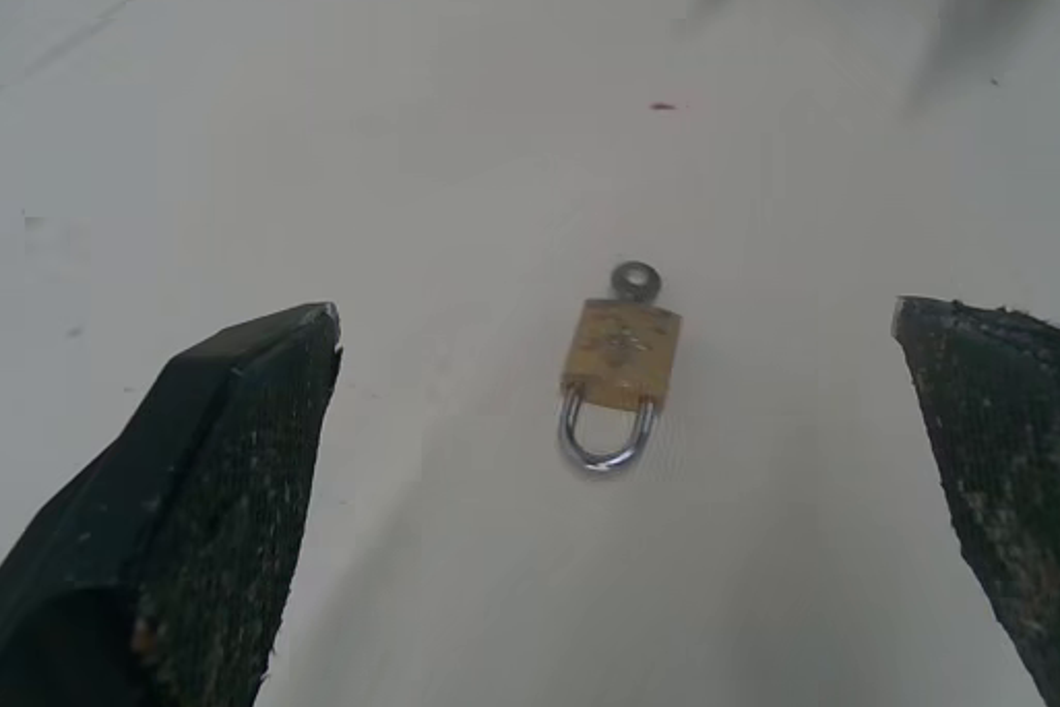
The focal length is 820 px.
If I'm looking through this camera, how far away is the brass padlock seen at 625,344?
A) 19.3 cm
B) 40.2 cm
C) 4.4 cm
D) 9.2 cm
A)
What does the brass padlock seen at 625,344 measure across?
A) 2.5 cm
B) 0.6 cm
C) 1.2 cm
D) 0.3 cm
A)
